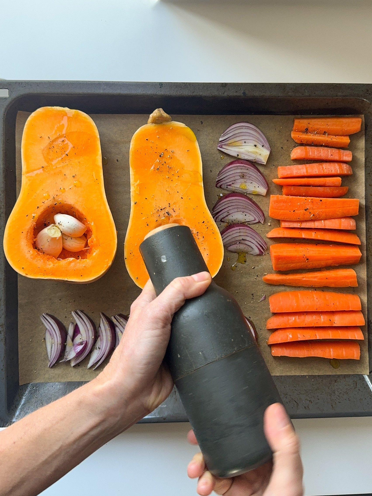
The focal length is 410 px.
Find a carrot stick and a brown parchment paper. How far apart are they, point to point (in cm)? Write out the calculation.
Carrot stick: pixel (315, 319), depth ~ 49.3 cm
Brown parchment paper: pixel (226, 277), depth ~ 50.0 cm
Difference across the image ~ 11.6 cm
Depth difference = 50.0 - 49.3 = 0.7 cm
Straight-line distance = sqrt(difference across the image**2 + depth difference**2) = sqrt(11.6**2 + 0.7**2) = 11.6 cm
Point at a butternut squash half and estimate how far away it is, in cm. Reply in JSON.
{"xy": [167, 192], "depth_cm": 45.1}
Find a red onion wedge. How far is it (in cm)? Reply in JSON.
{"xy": [54, 337], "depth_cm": 48.3}
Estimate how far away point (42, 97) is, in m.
0.47
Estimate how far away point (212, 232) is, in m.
0.45
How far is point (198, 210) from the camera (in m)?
0.45
